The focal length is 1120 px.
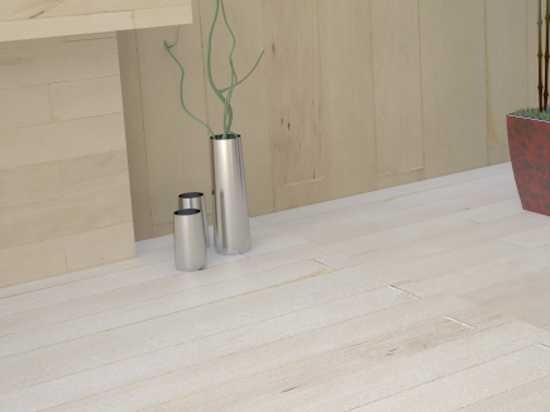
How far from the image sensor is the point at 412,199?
3.21 meters

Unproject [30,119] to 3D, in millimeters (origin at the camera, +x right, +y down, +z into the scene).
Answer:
(-552, -199, 2619)

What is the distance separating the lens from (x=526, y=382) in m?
1.92

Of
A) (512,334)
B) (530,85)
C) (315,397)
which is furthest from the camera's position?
(530,85)

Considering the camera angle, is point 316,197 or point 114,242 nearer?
point 114,242

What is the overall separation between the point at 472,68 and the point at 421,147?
12.0 inches

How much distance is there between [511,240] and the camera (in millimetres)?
2744

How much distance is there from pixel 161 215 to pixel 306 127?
0.49 m

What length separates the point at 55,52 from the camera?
2.62 m

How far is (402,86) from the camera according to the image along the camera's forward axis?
3320mm

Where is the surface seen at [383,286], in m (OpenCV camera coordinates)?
(0.24, 0.18, 2.48)

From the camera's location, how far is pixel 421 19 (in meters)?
3.31

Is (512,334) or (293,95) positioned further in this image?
(293,95)

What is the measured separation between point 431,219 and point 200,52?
2.48 feet

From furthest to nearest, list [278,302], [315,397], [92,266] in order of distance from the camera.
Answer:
[92,266], [278,302], [315,397]

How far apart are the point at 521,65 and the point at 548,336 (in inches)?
64.1

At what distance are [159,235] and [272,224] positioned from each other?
298 mm

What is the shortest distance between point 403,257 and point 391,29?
872mm

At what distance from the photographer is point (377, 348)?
6.99 ft

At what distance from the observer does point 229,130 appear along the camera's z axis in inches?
108

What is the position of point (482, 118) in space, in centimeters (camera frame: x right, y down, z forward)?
(66, -28, 351)

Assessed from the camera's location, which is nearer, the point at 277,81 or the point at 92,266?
the point at 92,266

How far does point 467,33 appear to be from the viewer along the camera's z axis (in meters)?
3.42
